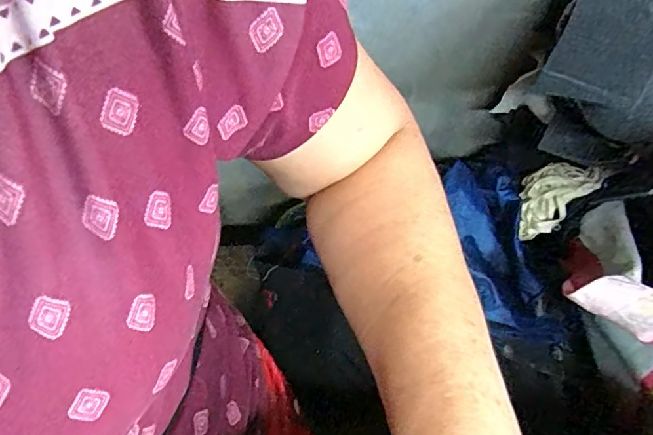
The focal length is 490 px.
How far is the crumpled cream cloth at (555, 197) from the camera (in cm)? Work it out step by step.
Edge pixels: (520, 241), (601, 166)
Physical span ≈ 11.1 cm
Span in the image = √((601 − 520)² + (241 − 166)²) = 110 px
Depth = focal length × physical span / span in the image = 490 × 11.1 / 110 = 49.4 cm
